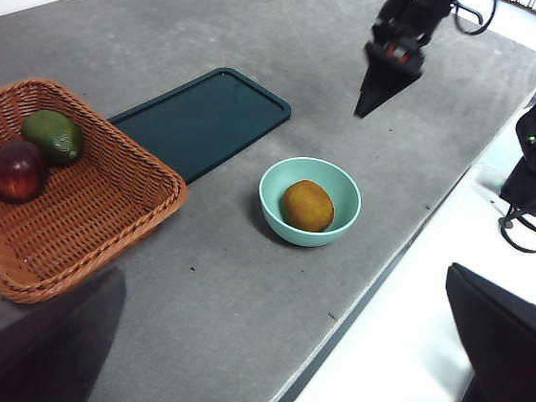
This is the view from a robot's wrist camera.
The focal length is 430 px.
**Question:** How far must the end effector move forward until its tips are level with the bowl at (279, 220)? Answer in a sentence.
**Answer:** The gripper's remaining advance to be level with the bowl is 32.9 cm.

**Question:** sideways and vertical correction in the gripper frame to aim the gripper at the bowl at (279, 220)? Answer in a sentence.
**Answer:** The alignment correction needed for the bowl at (279, 220) in the gripper's own frame is 1.1 cm to the left and 14.8 cm down.

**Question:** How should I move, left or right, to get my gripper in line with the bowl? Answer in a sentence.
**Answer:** In this image, the bowl sits on the gripper's left.

